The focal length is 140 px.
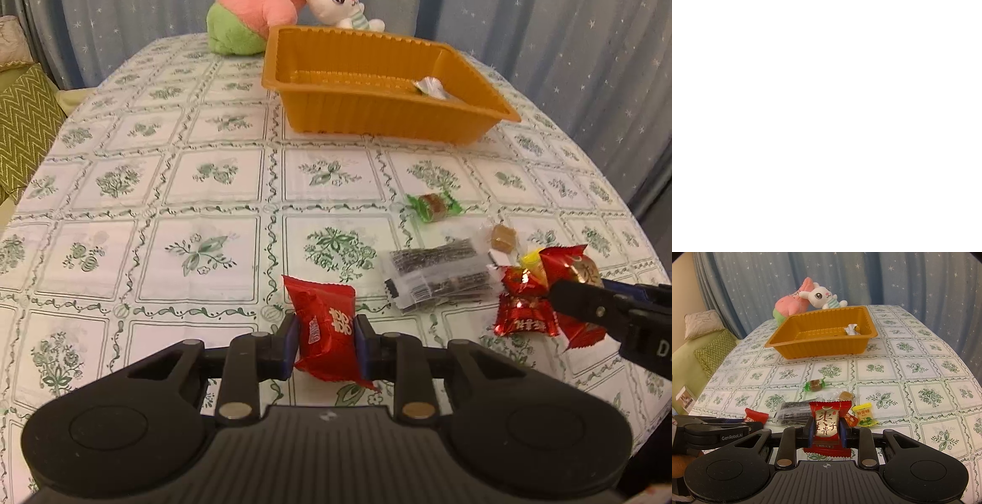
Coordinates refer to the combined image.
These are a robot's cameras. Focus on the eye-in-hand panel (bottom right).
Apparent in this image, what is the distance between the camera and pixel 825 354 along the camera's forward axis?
36.0 centimetres

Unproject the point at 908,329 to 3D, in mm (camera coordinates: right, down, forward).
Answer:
(273, -191, 406)

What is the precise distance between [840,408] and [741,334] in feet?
5.005

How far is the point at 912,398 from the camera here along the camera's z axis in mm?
228

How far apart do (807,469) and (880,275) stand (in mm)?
894

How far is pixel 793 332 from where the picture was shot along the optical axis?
0.466 metres

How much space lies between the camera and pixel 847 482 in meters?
0.046

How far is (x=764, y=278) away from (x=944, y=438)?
122.1 cm

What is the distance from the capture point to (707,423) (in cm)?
12.9

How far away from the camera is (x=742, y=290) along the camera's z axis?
2.937 ft

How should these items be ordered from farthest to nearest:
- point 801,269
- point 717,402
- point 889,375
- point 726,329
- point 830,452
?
point 726,329
point 801,269
point 717,402
point 889,375
point 830,452

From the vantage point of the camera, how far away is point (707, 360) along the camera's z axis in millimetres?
905

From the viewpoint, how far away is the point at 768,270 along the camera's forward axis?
2.296 ft

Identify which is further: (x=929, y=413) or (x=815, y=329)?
(x=815, y=329)

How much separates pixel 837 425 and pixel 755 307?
4.152 ft

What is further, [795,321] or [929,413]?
[795,321]

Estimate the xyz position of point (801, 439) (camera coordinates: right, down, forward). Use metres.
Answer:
(-0.016, 0.034, 0.088)

